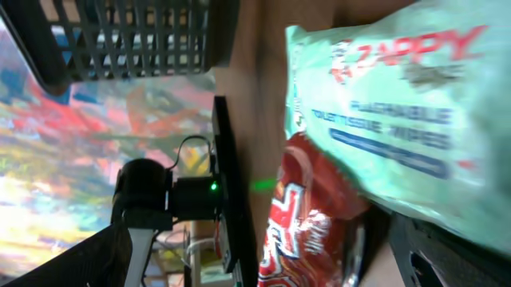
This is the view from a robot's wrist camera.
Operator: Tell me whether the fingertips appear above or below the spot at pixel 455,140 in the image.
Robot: below
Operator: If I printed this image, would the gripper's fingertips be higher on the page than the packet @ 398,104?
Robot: no
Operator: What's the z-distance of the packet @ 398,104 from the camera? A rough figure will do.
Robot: 73 mm
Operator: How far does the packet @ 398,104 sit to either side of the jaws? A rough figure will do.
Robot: right: 41 mm
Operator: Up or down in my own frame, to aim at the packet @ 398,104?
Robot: up
